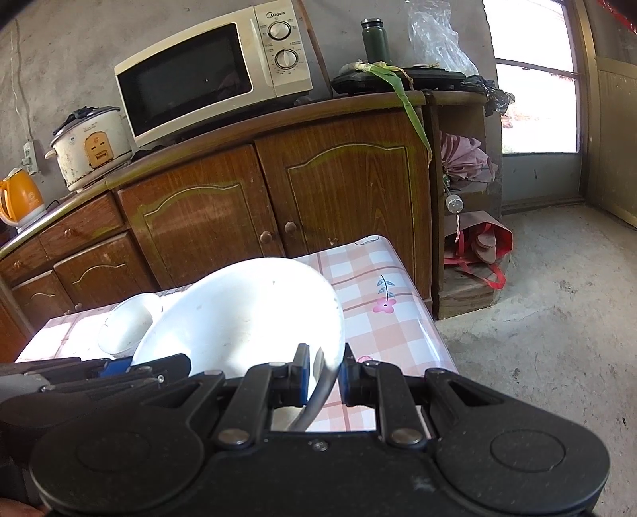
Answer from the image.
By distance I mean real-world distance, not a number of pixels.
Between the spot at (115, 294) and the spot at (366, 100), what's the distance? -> Roughly 85.4 cm.
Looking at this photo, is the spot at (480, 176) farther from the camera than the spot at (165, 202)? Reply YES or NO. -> YES.
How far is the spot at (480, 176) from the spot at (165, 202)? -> Roughly 89.6 cm.
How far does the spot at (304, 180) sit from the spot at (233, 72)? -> Roughly 31.0 cm.
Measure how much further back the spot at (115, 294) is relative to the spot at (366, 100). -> Roughly 23.1 cm.
